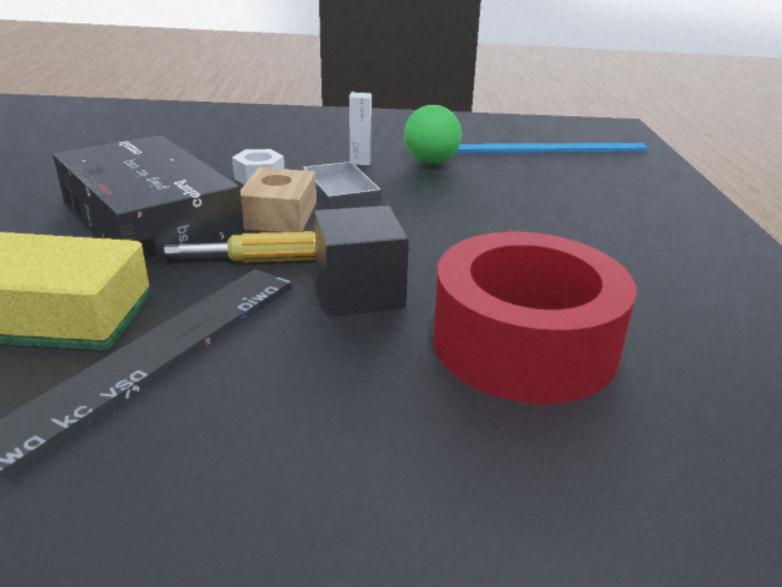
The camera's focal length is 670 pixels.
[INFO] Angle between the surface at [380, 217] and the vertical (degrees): 90 degrees
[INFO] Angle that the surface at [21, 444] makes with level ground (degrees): 0 degrees
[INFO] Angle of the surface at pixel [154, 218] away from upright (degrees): 0 degrees
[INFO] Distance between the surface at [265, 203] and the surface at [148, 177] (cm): 8 cm
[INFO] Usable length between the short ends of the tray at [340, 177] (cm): 7 cm
